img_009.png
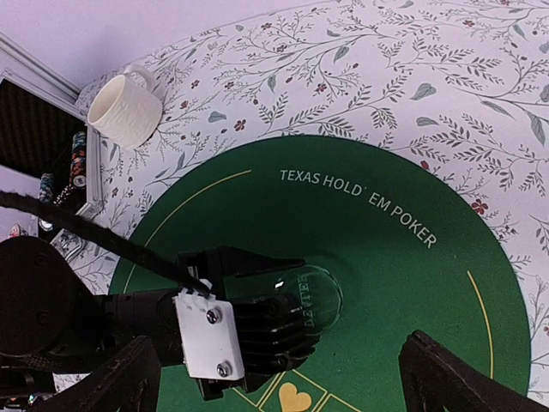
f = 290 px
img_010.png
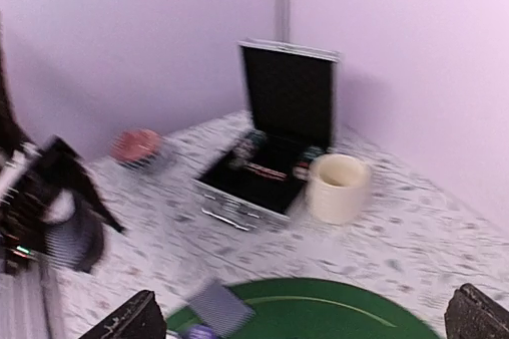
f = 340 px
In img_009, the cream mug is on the left.
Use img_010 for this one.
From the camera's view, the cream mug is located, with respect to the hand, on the right.
